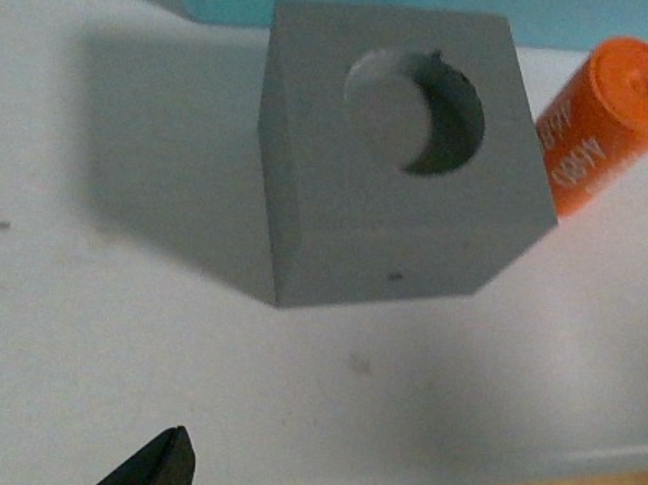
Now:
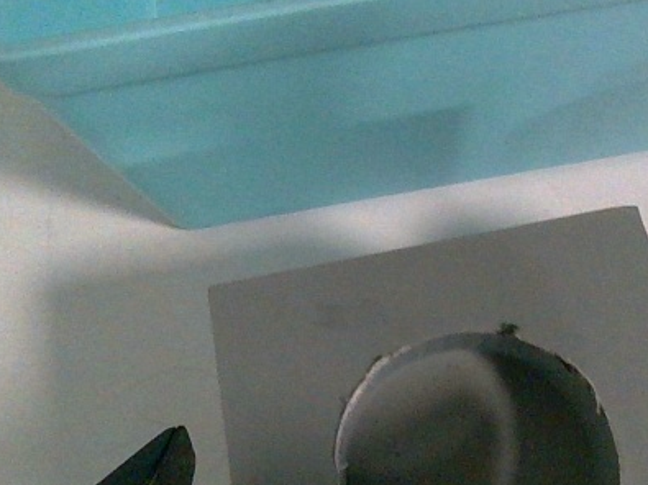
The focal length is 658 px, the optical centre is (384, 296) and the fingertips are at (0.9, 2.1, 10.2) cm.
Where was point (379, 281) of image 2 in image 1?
[371, 17]
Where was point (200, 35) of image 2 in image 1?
out of view
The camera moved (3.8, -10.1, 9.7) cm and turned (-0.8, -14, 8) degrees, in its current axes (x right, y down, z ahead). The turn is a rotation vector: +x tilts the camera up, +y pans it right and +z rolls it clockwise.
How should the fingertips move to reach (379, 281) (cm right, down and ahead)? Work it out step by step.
In image 1: (371, 17)
Lens distortion: small
Without the rotation = (371, 17) rotated by (0.8, 14, -8) degrees = (493, -6)
Parallax in y = -6 - 281 = -287 px
Pixels from centre = -6 - 296 = -302 px
Depth = (focal length · move down - pixels from centre · move ahead) / parallax = (658 · (-10.1) - (-302) · 9.7) / (-287) = (-6645.8 - (-2929.4)) / (-287) = -3716.4 / (-287) = 12.9 cm
Right of the camera = (x - centre x) · depth / focal length = (379 - 384) · 12.9 / 658 = -0.1 cm
Down from the camera = (y - centre y) · depth / focal length = (281 - 296) · 12.9 / 658 = -0.3 cm
From the fingertips = (right, down, depth) - fingertips = (-0.1, -0.3, 12.9) - (0.9, 2.1, 10.2) = (-1.0, -2.4, 2.7) cm
Between the fingers? no
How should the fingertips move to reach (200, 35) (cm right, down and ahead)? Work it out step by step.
In image 1: out of view, so can't triangulate
Depth by eye ≈ 12.1 cm
Right of the camera = (x - centre x) · depth / focal length = (200 - 384) · 12.1 / 658 = -3.4 cm
Down from the camera = (y - centre y) · depth / focal length = (35 - 296) · 12.1 / 658 = -4.8 cm
From the fingertips = (right, down, depth) - fingertips = (-3.4, -4.8, 12.1) - (0.9, 2.1, 10.2) = (-4.3, -6.9, 1.9) cm
Between the fingers? no
